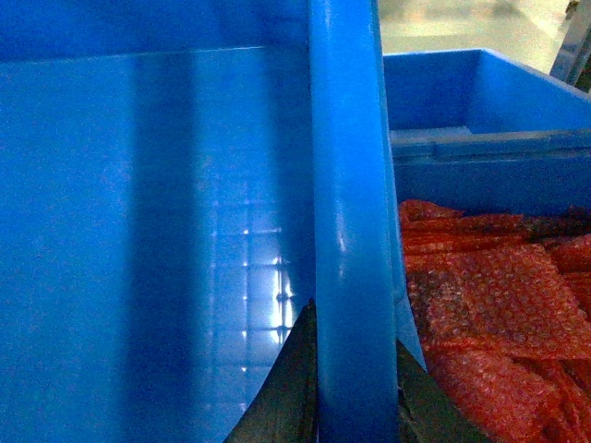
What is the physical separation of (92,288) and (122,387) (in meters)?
0.065

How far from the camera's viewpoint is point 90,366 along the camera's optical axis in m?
0.219

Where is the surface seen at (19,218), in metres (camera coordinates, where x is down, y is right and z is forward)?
(-0.008, -0.198, 0.256)

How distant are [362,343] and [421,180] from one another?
36.3 centimetres

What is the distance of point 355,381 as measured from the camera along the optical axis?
0.232 ft

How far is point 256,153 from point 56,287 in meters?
0.157

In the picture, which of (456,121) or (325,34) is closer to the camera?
(325,34)

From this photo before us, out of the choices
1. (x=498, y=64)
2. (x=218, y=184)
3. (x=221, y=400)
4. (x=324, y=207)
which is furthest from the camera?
(x=498, y=64)

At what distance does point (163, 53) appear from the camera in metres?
0.282

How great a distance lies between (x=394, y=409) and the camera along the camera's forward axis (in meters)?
0.070

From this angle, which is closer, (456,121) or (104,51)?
(104,51)

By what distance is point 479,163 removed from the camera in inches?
15.73

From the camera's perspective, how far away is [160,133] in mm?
266

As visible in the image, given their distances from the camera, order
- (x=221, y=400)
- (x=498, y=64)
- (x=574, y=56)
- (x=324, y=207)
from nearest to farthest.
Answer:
1. (x=324, y=207)
2. (x=221, y=400)
3. (x=574, y=56)
4. (x=498, y=64)

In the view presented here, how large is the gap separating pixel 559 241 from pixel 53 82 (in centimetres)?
48.8

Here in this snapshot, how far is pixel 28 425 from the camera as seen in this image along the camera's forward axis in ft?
0.687

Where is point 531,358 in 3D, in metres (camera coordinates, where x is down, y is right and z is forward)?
(0.102, 0.180, 0.291)

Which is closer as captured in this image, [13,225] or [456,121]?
[13,225]

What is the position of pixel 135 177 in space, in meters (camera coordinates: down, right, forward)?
(-0.036, -0.118, 0.258)

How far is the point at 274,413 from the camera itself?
0.064 meters

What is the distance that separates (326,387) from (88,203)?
0.243 m

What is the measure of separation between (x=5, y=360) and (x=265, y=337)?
6.30 inches

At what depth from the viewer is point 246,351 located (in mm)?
216
